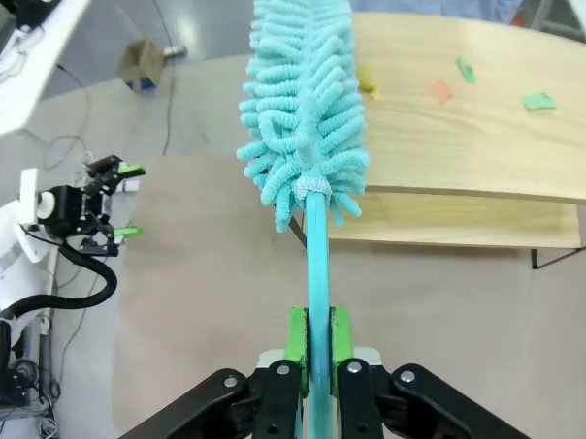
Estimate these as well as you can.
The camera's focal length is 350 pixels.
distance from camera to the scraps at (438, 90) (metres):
0.271
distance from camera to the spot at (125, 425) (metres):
0.610
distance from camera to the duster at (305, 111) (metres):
0.156
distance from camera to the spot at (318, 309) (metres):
0.142
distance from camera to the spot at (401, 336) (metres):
0.522
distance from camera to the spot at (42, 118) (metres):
1.385
